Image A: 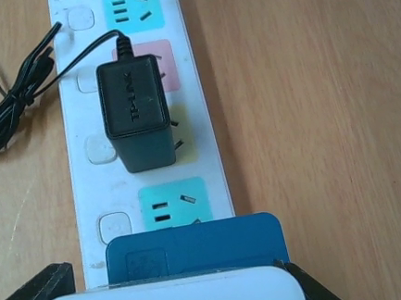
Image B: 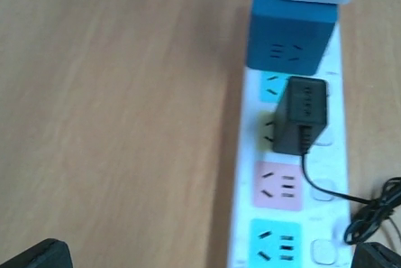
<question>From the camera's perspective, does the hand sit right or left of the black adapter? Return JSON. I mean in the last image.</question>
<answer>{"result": "left"}</answer>
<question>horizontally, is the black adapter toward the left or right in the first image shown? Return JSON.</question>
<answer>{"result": "left"}</answer>
